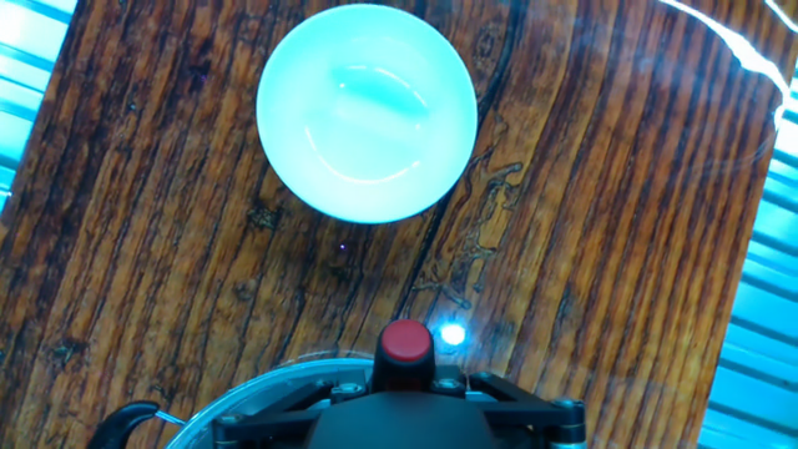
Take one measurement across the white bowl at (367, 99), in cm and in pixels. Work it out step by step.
Actual span ≈ 15.6 cm
Opposite edges: (257, 114), (476, 114)
Span in the image = 476 − 257 = 219 px
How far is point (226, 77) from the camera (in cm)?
45.5
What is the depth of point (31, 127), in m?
0.43
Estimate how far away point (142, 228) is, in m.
0.44
